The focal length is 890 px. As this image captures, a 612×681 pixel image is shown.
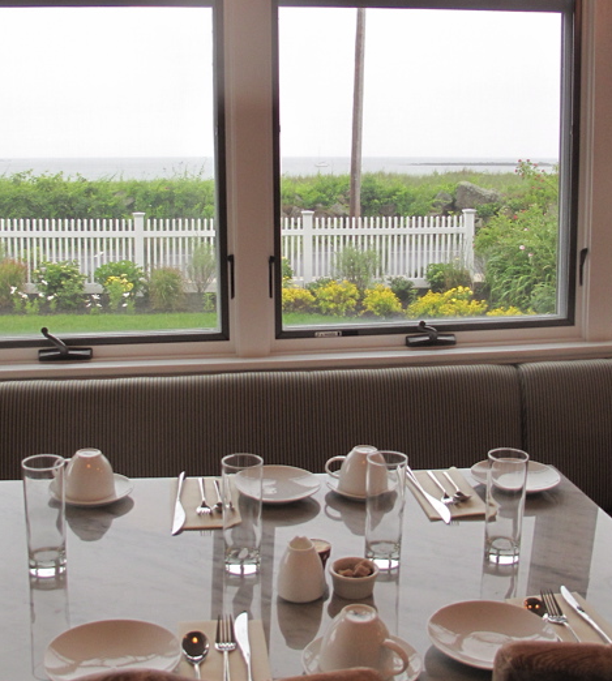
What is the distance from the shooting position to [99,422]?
108 inches

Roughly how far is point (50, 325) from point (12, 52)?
0.95 m

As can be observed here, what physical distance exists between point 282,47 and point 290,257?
0.74 metres

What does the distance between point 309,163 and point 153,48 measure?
0.68m

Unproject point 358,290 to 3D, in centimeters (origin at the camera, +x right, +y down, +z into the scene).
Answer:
(20, -19, 331)

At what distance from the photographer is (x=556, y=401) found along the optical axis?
9.63ft

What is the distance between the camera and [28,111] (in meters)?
3.08

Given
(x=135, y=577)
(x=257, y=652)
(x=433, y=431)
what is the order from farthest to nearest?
1. (x=433, y=431)
2. (x=135, y=577)
3. (x=257, y=652)

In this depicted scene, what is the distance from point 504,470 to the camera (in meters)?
1.60

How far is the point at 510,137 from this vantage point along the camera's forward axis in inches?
131

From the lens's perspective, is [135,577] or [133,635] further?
[135,577]

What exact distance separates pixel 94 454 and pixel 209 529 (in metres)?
0.34

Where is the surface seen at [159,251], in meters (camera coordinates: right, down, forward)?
(-0.52, -0.32, 3.18)

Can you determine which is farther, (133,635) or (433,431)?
(433,431)

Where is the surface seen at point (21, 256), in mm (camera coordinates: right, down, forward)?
(-1001, -297, 3134)

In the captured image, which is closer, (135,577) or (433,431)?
(135,577)

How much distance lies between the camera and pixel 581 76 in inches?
129

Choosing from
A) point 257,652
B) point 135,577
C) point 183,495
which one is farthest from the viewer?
point 183,495

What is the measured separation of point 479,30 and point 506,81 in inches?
8.5

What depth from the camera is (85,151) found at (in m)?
3.12

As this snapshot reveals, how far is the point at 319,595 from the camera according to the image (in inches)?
59.9

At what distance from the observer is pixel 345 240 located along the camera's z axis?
3.27 metres

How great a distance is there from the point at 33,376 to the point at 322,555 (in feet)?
5.24
